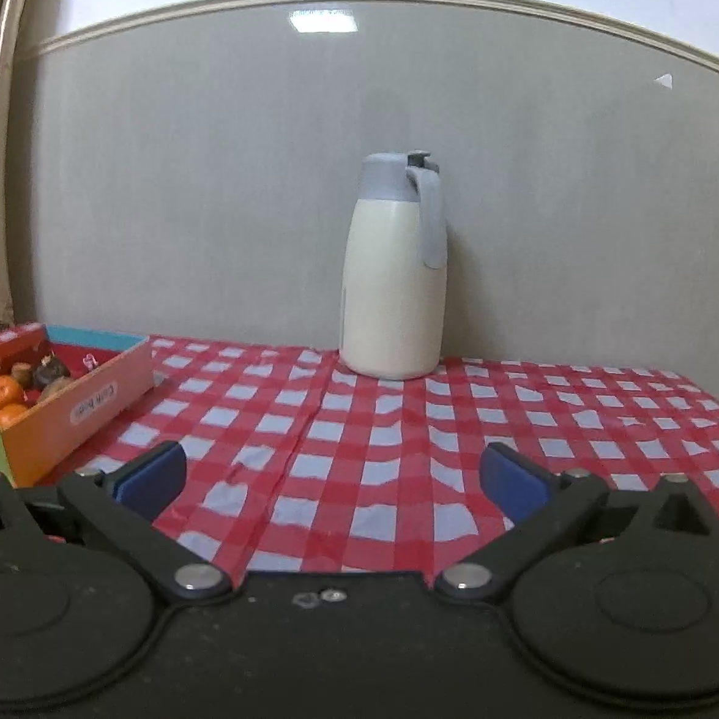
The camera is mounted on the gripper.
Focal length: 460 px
The object referred to as the white thermos jug is roughly 26.4 cm long.
The camera depth at the white thermos jug is 51.0 cm.
